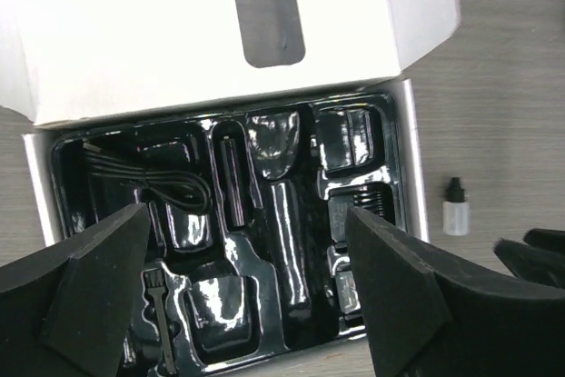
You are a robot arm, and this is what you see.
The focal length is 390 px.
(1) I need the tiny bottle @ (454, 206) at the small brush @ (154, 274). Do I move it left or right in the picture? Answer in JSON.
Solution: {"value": "left"}
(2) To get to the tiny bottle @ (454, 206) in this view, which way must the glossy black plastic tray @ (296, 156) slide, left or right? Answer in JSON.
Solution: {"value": "right"}
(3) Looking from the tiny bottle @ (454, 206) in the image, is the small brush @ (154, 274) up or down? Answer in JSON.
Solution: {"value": "down"}
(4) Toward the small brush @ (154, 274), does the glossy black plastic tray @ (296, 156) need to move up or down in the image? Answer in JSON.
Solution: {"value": "down"}
